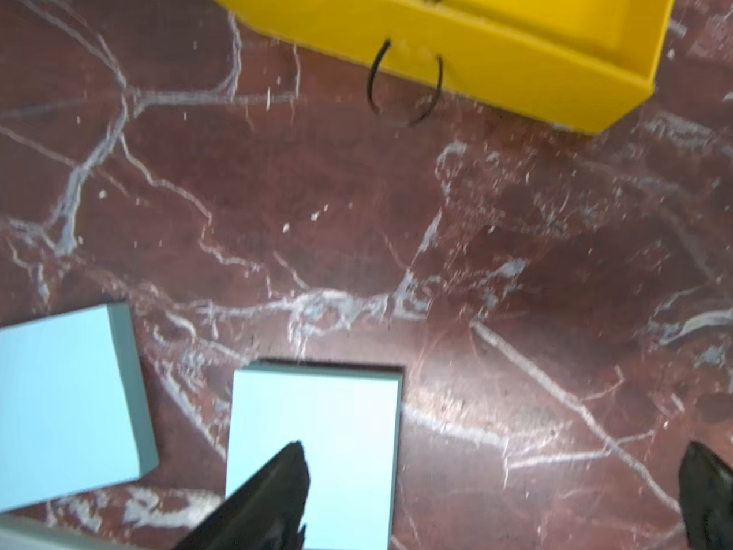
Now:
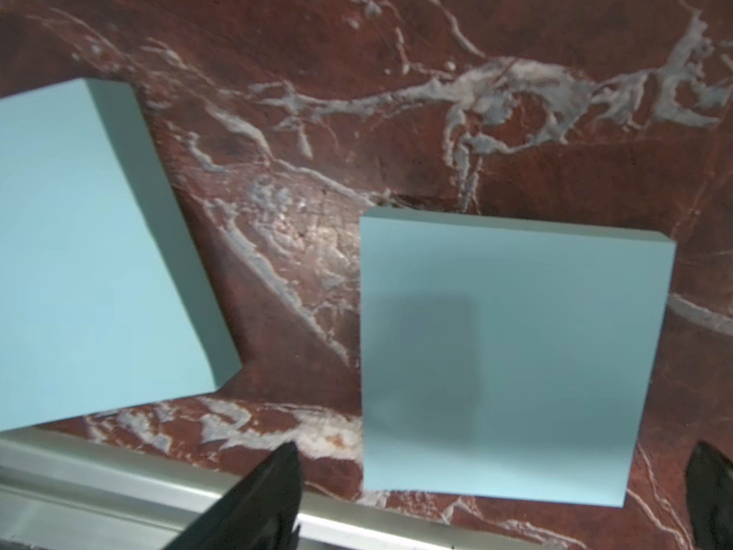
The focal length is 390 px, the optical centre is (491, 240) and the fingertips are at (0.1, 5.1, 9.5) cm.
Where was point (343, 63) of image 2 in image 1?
[239, 292]
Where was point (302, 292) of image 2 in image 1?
[202, 414]
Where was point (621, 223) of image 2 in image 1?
[382, 370]
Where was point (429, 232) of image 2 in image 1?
[277, 377]
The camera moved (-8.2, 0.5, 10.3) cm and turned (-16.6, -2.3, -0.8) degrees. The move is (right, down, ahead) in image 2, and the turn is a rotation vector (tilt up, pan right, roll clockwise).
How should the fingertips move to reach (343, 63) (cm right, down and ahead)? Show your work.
Match in image 1: (239, 292)
Lens distortion: small, but non-square pixels can throw off triangulation
Estimated depth ≈ 9.5 cm
Right of the camera ≈ -3.6 cm
Down from the camera ≈ -4.0 cm
From the fingertips = (right, down, depth) - fingertips = (-3.6, -4.0, 9.5) - (0.1, 5.1, 9.5) = (-3.7, -9.1, 0.0) cm
Between the fingers? no
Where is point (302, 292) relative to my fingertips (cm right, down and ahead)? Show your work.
Match in image 1: (202, 414)
Lens distortion: small
Corrected for the turn = (202, 414) rotated by (16.6, 2.3, 0.8) degrees = (245, 285)
Shift in x = 245 - 302 = -57 px
Pixels from centre = 245 - 491 = -246 px
Depth = (focal length × move right - pixels from centre × move ahead) / shift = (390 × (-8.2) - (-246) × 10.3) / (-57) = (-3198 - (-2533.8)) / (-57) = -664.2 / (-57) = 11.7 cm
Right of the camera = (x - centre x) × depth / focal length = (302 - 491) × 11.7 / 390 = -5.7 cm
Down from the camera = (y - centre y) × depth / focal length = (292 - 240) × 11.7 / 390 = 1.6 cm
From the fingertips = (right, down, depth) - fingertips = (-5.7, 1.6, 11.7) - (0.1, 5.1, 9.5) = (-5.8, -3.5, 2.2) cm
Between the fingers? no
